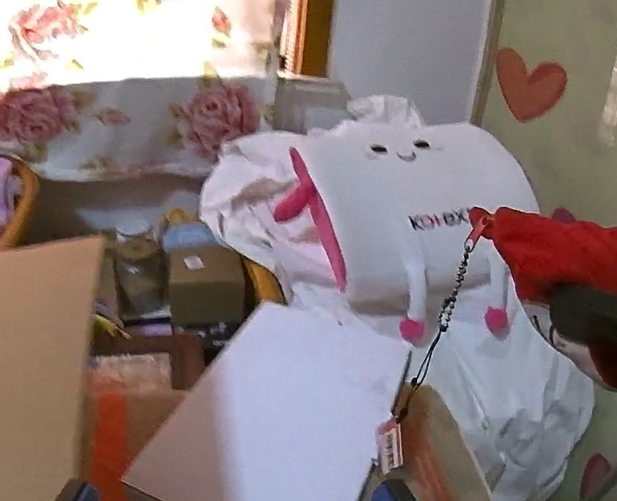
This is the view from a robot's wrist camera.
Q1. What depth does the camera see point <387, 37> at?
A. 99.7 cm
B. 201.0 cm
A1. A

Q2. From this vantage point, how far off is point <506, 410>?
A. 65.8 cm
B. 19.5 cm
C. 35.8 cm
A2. A

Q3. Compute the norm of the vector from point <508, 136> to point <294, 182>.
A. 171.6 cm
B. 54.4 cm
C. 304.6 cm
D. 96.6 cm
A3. B

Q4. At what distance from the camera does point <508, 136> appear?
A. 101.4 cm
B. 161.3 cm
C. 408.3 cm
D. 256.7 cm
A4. A

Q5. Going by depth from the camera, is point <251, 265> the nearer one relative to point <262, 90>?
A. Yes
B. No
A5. A

